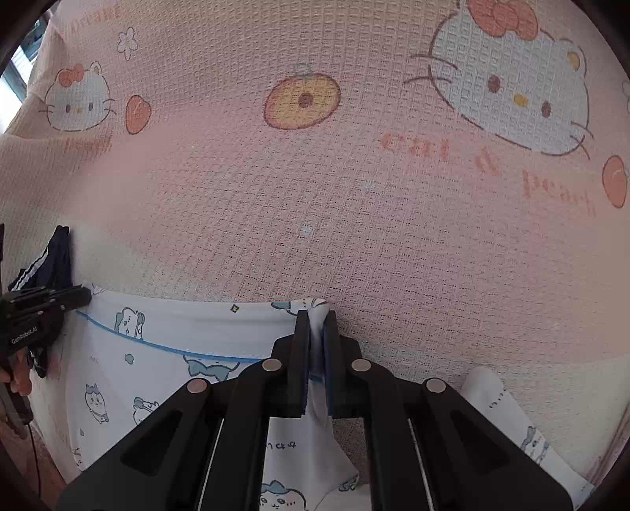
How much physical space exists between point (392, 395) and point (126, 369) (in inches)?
7.54

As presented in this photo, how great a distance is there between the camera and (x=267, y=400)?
66mm

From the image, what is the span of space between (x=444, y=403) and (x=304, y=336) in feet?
0.20

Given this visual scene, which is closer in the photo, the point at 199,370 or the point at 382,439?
the point at 382,439

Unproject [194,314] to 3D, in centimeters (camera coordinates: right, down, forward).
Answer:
(-7.9, 3.5, 14.2)

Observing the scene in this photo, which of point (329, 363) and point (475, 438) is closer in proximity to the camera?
point (475, 438)

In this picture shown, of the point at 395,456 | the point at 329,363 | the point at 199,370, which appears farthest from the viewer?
the point at 199,370

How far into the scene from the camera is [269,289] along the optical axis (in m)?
0.14

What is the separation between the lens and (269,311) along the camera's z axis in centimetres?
13.8

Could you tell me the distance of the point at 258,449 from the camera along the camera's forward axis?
0.150ft

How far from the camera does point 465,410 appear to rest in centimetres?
5.1

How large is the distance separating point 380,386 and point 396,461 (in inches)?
1.17

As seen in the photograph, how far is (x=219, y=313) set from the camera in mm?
142

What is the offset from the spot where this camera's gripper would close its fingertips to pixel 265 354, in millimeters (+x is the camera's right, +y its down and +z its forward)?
(-30, 18, 2)

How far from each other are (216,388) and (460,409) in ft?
0.25

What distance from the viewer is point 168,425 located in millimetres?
49

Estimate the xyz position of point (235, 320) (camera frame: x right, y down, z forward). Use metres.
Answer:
(-0.049, 0.037, 0.140)

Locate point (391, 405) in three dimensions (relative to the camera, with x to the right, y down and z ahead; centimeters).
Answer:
(2.2, 4.1, 5.8)

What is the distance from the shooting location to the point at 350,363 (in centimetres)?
8.2

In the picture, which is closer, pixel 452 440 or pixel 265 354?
pixel 452 440

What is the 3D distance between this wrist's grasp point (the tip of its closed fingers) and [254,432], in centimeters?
8.2

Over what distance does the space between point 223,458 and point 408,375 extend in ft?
0.34

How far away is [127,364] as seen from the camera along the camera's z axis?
0.13m

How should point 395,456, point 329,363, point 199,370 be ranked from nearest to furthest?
point 395,456 < point 329,363 < point 199,370

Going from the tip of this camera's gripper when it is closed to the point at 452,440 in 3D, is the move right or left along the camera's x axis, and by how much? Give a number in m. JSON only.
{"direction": "right", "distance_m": 0.034}

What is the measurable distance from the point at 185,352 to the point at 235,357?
36 mm
